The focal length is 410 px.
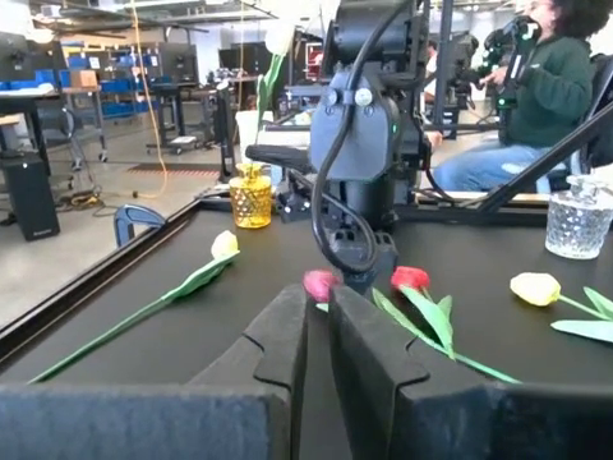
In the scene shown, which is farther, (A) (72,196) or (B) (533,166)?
(A) (72,196)

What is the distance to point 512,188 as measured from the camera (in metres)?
0.668

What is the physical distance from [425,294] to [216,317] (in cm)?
22.8

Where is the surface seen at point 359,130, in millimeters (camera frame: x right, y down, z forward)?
(36, -68, 288)

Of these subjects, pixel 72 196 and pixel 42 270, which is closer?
pixel 42 270

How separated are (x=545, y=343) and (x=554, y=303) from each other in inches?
3.21

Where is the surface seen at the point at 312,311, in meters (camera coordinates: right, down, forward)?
(0.005, 0.086, 0.441)

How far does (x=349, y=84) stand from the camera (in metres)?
0.284

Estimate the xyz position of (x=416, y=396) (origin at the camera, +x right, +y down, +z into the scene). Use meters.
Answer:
(0.015, 0.023, 0.056)

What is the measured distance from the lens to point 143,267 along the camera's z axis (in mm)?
549

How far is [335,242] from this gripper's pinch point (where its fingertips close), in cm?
23.5

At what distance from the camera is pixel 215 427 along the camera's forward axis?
3.4cm

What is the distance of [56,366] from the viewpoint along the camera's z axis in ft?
1.171

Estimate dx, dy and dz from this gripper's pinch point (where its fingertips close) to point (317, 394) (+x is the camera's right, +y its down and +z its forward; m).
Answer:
(0.004, 0.110, 0.218)

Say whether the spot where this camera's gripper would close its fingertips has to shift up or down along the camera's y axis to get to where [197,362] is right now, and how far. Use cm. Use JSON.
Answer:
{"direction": "down", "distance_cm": 9.9}

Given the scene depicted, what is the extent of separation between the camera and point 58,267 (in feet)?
8.271

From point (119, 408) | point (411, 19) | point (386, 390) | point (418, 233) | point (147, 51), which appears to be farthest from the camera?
point (147, 51)

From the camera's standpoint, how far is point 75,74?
4.831 m

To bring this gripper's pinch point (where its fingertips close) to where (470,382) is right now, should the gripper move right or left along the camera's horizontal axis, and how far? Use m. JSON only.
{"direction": "right", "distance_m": 0.020}

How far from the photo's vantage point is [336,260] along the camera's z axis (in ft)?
1.066

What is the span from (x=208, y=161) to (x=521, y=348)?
524.8cm

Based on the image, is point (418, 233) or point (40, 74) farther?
point (40, 74)

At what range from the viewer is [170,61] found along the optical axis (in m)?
5.185

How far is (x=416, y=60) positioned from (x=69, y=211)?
12.824 ft

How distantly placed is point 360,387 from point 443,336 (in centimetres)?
33.2

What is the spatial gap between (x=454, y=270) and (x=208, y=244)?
1.134 feet

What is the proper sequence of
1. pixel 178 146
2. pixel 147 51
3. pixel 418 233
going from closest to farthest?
pixel 418 233 < pixel 147 51 < pixel 178 146
